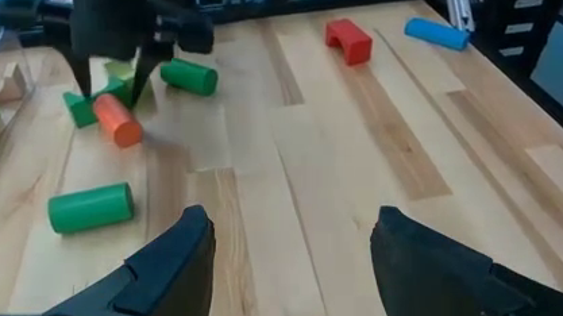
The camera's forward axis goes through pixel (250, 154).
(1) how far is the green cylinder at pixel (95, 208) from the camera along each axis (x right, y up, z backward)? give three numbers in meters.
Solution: (-0.123, -0.043, -0.343)
